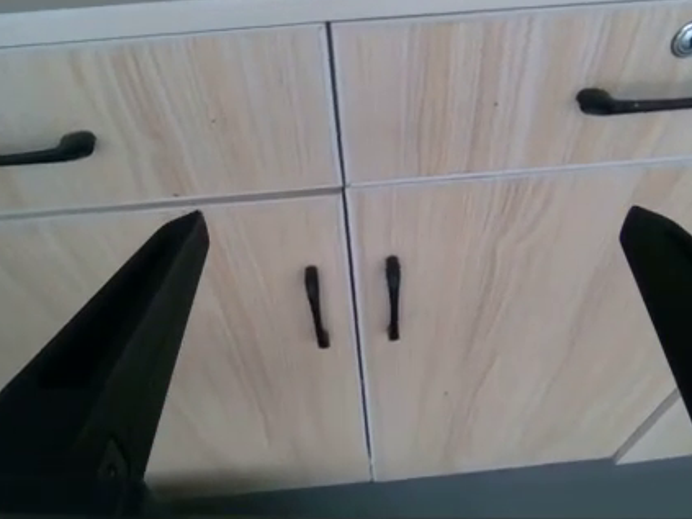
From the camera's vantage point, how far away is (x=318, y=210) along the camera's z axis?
0.354 meters

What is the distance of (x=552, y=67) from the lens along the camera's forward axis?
11.04 inches

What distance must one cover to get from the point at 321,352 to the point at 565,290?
0.236 meters

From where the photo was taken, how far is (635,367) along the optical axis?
64.8 centimetres

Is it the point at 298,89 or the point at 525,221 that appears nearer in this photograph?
the point at 298,89

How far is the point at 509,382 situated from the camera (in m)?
0.633

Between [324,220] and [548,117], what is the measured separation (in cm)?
15.6

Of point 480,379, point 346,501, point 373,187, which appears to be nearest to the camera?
point 373,187

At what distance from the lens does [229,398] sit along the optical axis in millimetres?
601

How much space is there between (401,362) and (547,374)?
0.198 meters

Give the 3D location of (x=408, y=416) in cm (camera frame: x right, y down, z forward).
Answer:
(8.2, 20.3, 69.4)

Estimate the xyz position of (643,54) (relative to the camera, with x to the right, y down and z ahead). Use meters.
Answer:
(0.162, -0.111, 0.278)

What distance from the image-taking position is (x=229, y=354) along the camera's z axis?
1.671 feet

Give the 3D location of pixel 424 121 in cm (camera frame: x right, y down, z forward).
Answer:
(4.5, -7.8, 30.2)

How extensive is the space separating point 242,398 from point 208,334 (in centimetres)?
15.4

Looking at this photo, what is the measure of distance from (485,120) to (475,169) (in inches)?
1.58

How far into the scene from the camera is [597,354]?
0.603m

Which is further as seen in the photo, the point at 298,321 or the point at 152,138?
the point at 298,321

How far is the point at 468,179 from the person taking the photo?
346 mm

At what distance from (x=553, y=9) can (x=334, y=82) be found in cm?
11.4

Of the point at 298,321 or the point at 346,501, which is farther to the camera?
the point at 346,501

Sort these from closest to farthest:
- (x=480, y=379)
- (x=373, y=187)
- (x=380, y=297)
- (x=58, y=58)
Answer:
1. (x=58, y=58)
2. (x=373, y=187)
3. (x=380, y=297)
4. (x=480, y=379)

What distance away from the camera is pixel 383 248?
39.5cm
